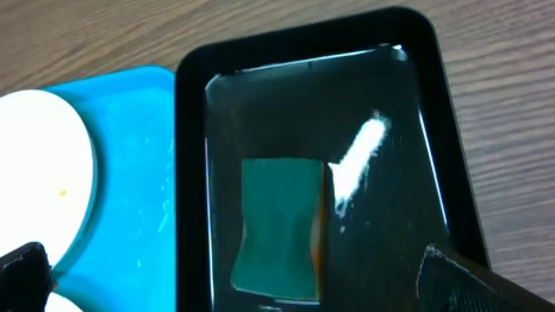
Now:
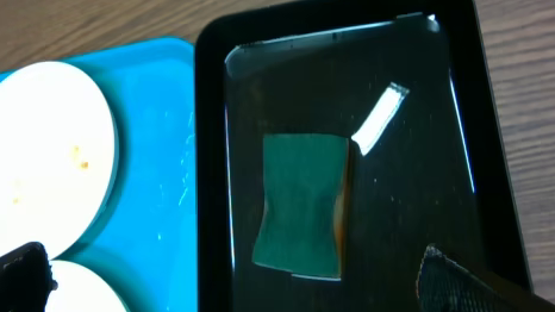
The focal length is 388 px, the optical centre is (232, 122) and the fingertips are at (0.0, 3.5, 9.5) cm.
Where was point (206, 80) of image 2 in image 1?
[186, 107]
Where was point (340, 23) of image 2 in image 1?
[315, 52]
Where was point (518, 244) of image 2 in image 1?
[485, 263]
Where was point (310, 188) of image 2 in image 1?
[287, 212]
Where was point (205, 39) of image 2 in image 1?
[186, 68]
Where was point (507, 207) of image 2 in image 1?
[474, 228]
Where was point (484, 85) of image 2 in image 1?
[447, 110]
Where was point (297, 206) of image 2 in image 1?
[274, 230]
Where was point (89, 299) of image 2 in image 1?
out of view
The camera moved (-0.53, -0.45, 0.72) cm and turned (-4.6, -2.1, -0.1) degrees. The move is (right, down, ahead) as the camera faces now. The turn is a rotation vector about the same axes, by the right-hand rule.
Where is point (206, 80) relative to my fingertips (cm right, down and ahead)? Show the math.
In image 1: (186, 107)
Lens distortion: small
Corrected for the turn = (186, 107) rotated by (4.6, 2.1, 0.1) degrees = (200, 76)
Disparity in x = 200 − 206 = -6 px, too small to triangulate
Depth by eye ≈ 30.1 cm
Right of the camera = (x − centre x) × depth ÷ focal length = (206 − 232) × 30.1 ÷ 388 = -2.0 cm
Down from the camera = (y − centre y) × depth ÷ focal length = (80 − 122) × 30.1 ÷ 388 = -3.3 cm
From the fingertips = (right, down, depth) − fingertips = (-2.0, -3.3, 30.1) − (0.0, 3.5, 9.5) = (-2.0, -6.8, 20.6) cm
If I closed now, would that point be between the fingertips? no
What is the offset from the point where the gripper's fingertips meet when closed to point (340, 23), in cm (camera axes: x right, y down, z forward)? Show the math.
In image 1: (315, 52)
Lens distortion: small
Corrected for the turn = (315, 52) rotated by (4.6, 2.1, 0.1) degrees = (332, 19)
Disparity in x = 332 − 340 = -8 px, too small to triangulate
Depth by eye ≈ 29.2 cm
Right of the camera = (x − centre x) × depth ÷ focal length = (340 − 232) × 29.2 ÷ 388 = 8.1 cm
Down from the camera = (y − centre y) × depth ÷ focal length = (23 − 122) × 29.2 ÷ 388 = -7.5 cm
From the fingertips = (right, down, depth) − fingertips = (8.1, -7.5, 29.2) − (0.0, 3.5, 9.5) = (8.1, -11.0, 19.7) cm
If I closed now, would that point be between the fingertips? no
